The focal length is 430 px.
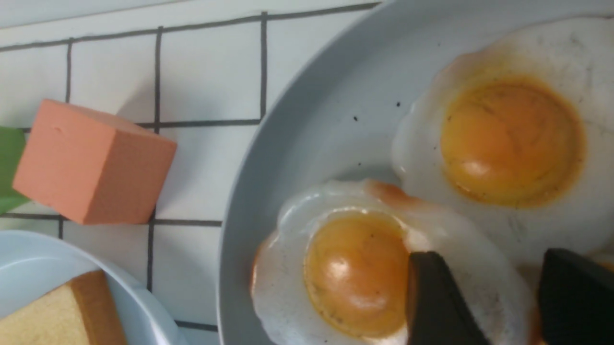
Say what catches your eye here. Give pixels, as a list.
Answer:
- egg [355,268]

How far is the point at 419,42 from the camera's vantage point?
0.138m

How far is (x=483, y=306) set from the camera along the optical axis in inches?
4.46

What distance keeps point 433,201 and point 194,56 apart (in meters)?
0.110

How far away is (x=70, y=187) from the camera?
139mm

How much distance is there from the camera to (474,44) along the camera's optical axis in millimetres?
135

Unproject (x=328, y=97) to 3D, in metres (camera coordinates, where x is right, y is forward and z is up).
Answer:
(0.004, 0.144, 0.028)

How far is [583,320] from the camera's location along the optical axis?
8.4 centimetres

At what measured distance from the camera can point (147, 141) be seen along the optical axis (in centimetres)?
15.1

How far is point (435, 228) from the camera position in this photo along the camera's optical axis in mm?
122

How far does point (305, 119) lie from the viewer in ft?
0.480

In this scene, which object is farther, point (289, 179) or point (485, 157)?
point (289, 179)

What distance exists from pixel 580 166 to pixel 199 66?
0.137m

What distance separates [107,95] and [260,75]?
0.072 m

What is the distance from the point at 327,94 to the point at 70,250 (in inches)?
4.57

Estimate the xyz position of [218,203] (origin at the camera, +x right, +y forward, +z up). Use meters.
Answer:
(-0.037, 0.164, -0.009)

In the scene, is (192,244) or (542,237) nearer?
(542,237)

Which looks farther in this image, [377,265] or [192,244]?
[192,244]
